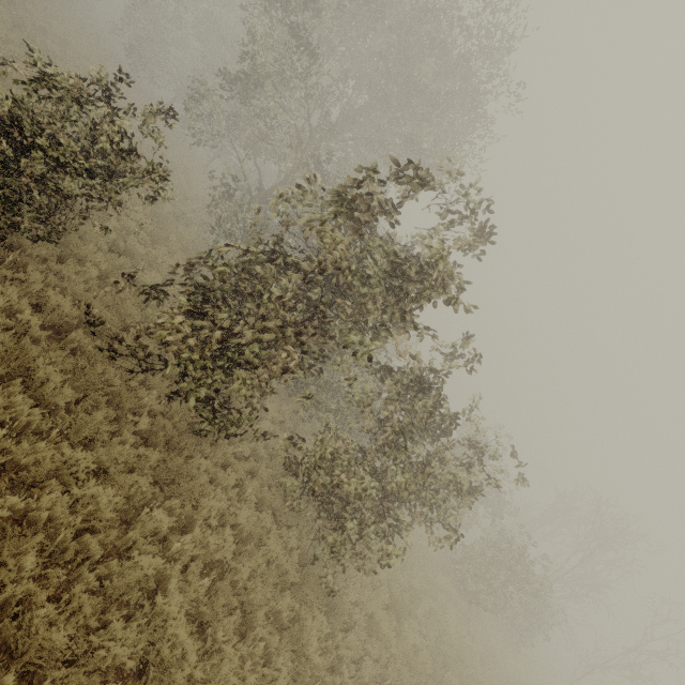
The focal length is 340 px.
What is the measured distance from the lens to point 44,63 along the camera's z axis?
4906 mm

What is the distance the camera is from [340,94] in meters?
16.8

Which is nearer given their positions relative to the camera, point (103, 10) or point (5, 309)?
point (5, 309)

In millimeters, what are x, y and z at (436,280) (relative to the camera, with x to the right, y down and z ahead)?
(1512, -994, 5531)

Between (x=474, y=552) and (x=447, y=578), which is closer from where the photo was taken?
(x=447, y=578)

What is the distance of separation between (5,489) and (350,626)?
316 inches

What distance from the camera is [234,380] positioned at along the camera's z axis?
5.71 meters

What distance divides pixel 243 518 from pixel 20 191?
7.01 m

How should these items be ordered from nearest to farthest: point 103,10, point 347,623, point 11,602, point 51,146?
point 11,602 → point 51,146 → point 347,623 → point 103,10

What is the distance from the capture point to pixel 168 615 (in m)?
4.65

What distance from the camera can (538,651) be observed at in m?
25.0

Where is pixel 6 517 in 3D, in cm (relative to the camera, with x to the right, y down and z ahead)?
(-407, 212, 416)

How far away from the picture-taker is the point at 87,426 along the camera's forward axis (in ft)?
17.8

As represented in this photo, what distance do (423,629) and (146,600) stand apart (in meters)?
10.7

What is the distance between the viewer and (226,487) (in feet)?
24.8

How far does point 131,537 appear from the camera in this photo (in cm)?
512

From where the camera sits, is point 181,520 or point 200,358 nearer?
point 200,358

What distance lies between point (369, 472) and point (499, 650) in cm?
1712

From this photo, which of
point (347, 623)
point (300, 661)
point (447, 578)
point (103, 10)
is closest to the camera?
point (300, 661)

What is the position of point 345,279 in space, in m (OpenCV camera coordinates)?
(0.04, -0.94, 5.16)

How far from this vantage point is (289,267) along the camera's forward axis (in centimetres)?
678

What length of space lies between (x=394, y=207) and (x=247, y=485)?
22.1ft
